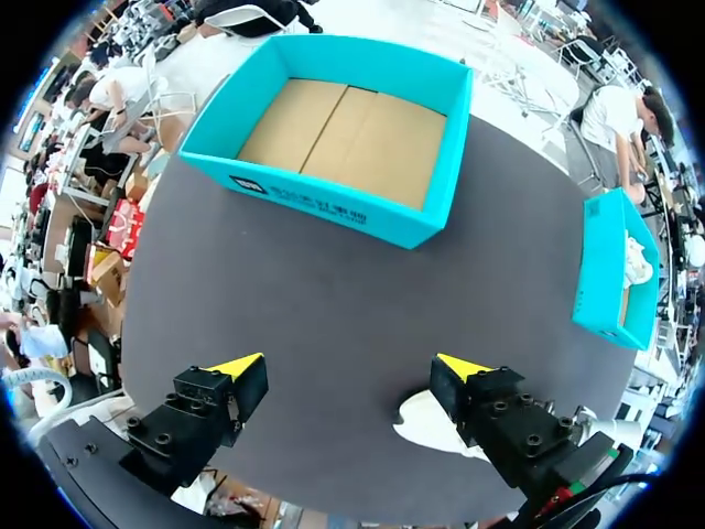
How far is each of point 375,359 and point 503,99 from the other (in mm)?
871

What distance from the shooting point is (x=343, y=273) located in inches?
14.08

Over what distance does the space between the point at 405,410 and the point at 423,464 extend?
0.639ft

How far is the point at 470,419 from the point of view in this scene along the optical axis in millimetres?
66

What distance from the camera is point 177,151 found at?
0.40 meters

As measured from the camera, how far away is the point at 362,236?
36.0 centimetres

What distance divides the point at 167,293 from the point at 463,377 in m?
0.52

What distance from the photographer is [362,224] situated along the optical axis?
312 mm

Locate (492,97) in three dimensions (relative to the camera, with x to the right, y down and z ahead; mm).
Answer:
(468, -566, 498)

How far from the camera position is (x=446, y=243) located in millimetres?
352

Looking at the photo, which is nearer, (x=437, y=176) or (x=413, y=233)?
(x=413, y=233)

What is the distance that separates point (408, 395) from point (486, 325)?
0.579ft

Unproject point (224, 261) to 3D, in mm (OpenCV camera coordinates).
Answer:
(-223, -14, 369)

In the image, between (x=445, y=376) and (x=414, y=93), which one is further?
(x=414, y=93)

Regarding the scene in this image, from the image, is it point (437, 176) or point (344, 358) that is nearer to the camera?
point (437, 176)

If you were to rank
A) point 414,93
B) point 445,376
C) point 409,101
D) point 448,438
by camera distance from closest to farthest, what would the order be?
point 445,376
point 448,438
point 414,93
point 409,101

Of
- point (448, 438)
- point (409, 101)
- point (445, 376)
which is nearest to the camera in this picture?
point (445, 376)

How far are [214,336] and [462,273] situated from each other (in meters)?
0.45

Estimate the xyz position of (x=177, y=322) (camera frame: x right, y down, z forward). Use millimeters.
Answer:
(-349, 106, 369)

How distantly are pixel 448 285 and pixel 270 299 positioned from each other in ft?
0.94

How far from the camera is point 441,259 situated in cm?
35.1

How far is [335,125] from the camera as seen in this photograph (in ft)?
1.21

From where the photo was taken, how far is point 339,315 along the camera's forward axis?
354 mm
